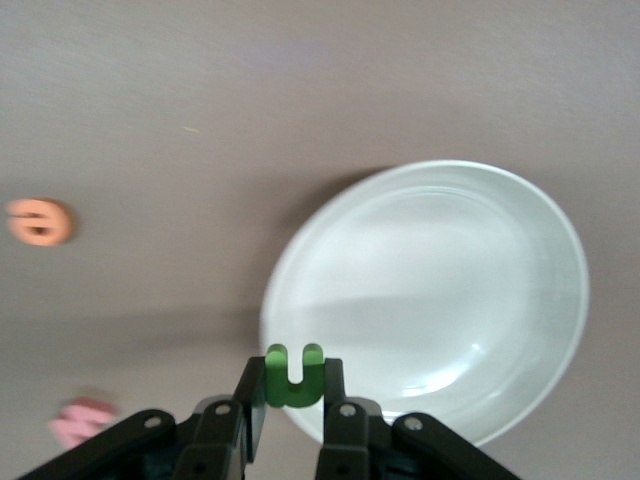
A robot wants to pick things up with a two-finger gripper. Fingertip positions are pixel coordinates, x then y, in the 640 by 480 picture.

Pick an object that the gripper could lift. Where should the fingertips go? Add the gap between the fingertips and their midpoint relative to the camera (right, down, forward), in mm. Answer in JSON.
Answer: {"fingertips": [[1, 222], [90, 219]], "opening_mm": 46, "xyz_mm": [-151, -11, 210]}

